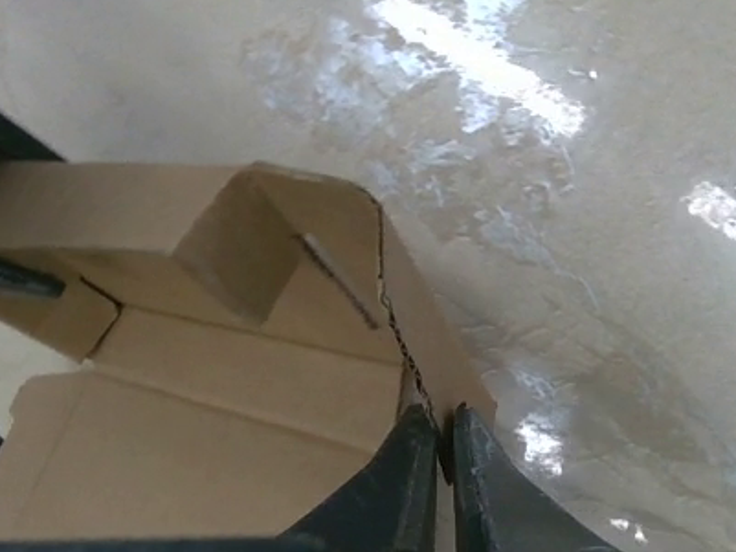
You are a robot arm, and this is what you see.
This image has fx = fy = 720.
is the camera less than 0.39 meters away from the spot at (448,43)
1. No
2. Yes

2

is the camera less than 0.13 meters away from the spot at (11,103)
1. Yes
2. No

2

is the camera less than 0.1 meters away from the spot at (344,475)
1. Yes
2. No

2

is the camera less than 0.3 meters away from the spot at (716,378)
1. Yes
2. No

1

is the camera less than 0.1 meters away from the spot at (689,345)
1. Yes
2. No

2

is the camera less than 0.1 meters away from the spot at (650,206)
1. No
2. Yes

1

